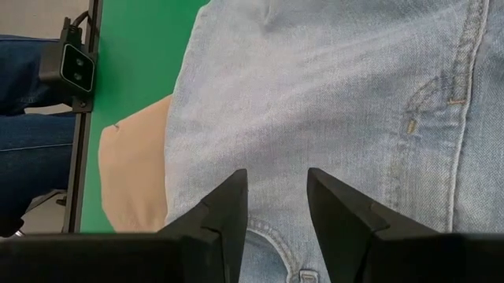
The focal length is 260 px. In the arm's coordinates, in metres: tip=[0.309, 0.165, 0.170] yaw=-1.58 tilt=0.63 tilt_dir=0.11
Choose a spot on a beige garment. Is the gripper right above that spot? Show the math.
Beige garment: at (131, 141)
Going straight down, the gripper lands at: (277, 201)
Error right in the picture ≈ -0.156 m
Error up in the picture ≈ 0.062 m
Picture right, in the arm's axes = (cos(yaw), sin(yaw)) = (cos(-1.58), sin(-1.58)) = (-0.009, -1.000)
Picture up, in the arm's axes = (-sin(yaw), cos(yaw)) = (1.000, -0.009)
Move = error right * picture right + error up * picture up = -0.156 * (-0.009, -1.000) + 0.062 * (1.000, -0.009) = (0.063, 0.155) m
Target = tip + move = (0.309, 0.165) + (0.063, 0.155) = (0.372, 0.320) m
Distance to move = sqrt(0.063^2 + 0.155^2) = 0.167 m
Lined up (within 0.02 m)? 0.167 >= 0.02, so no
